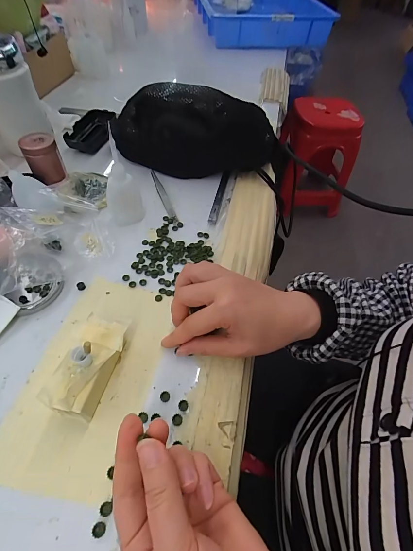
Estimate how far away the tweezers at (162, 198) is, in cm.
42.5
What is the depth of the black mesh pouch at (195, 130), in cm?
44.4
